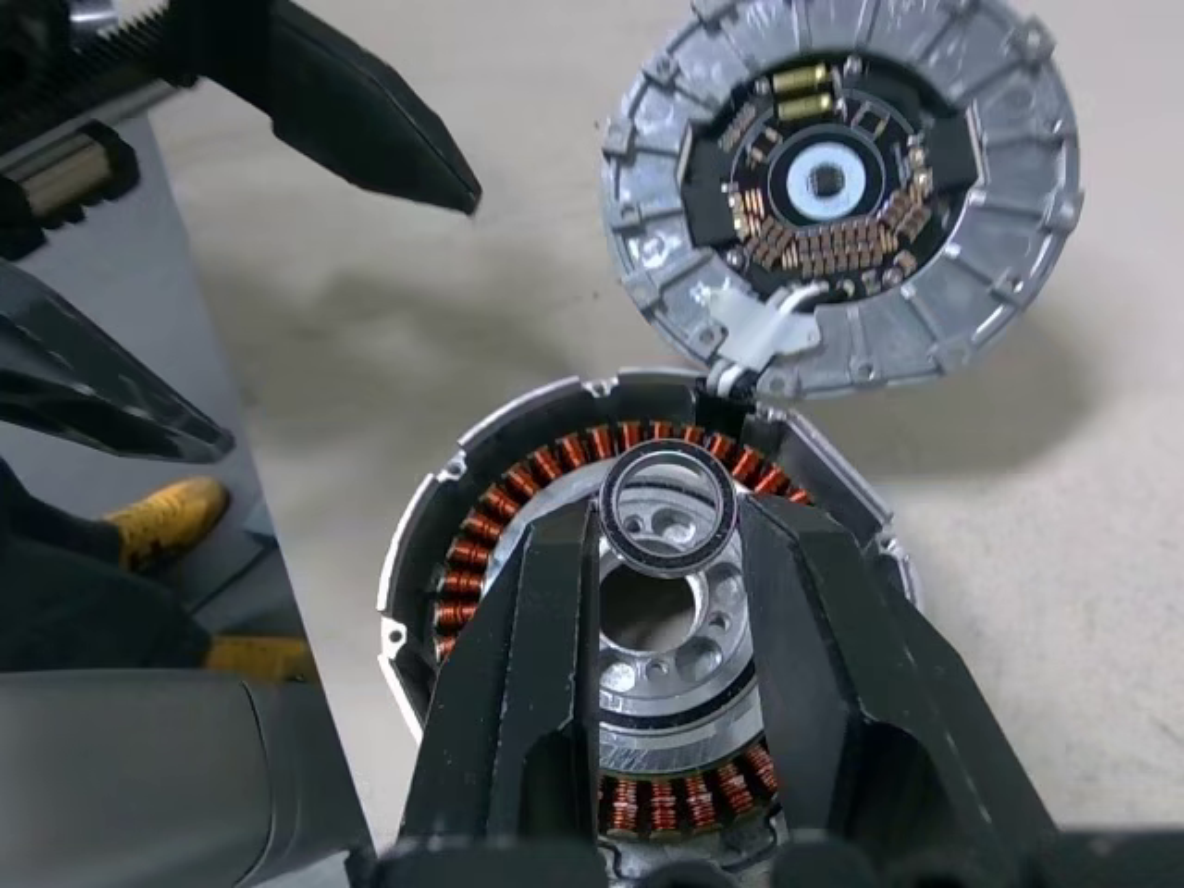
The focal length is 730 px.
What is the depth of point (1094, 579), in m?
0.151
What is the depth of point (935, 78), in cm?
13.9
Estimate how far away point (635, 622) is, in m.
0.138
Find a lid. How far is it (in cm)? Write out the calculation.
Location: (840, 176)
Endpoints: (604, 200), (1081, 200)
Size in pixels = 1081 - 604 = 477 px
Real size: about 9.0 cm
Distance = focal length * real size / size in pixels = 730 * 9.0 / 477 = 13.8 cm
